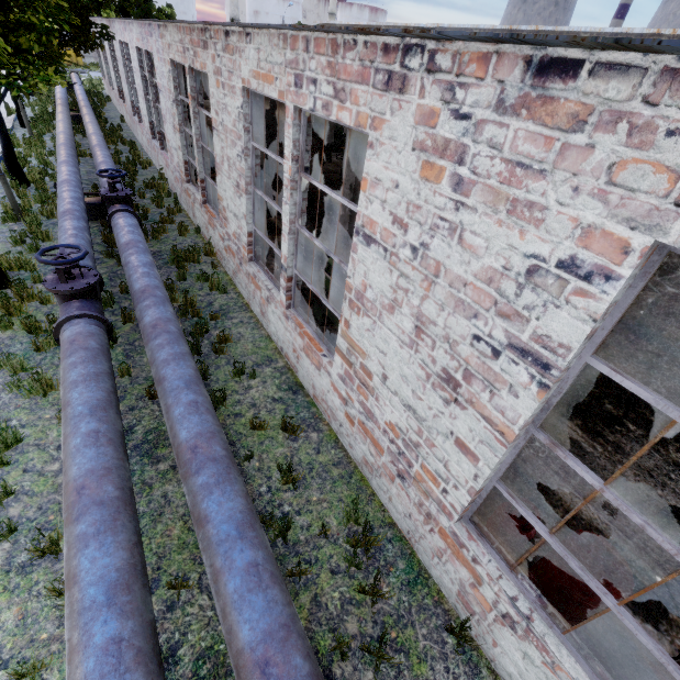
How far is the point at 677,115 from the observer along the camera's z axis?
1.62m

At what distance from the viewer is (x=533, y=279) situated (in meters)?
2.37

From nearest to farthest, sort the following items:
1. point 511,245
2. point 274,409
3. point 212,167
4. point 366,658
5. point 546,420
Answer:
point 511,245, point 366,658, point 274,409, point 546,420, point 212,167

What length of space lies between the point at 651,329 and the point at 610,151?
32.7ft

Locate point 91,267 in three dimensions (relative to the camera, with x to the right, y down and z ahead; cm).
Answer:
(-452, -132, 645)

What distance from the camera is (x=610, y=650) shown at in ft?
12.2

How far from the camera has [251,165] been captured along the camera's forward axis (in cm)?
656

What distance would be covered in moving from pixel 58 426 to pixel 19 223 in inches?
327

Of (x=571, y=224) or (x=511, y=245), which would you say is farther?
(x=511, y=245)

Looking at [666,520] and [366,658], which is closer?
[366,658]

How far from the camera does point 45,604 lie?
144 inches

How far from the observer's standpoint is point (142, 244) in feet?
24.4

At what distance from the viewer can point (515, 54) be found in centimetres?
214

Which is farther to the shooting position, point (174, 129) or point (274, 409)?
point (174, 129)

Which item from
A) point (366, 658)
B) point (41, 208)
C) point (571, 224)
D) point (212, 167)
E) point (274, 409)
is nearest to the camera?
point (571, 224)

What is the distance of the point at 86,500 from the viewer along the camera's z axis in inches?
130

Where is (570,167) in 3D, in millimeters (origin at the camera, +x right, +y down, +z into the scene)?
(1344, -1003, 2032)

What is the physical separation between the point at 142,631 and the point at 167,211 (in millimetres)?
12118

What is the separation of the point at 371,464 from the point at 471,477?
1.89 m

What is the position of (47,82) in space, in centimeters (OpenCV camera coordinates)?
(-861, -759, 1044)

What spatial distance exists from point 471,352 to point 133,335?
21.7ft

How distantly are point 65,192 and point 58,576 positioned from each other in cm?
901

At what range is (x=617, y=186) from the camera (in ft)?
6.11
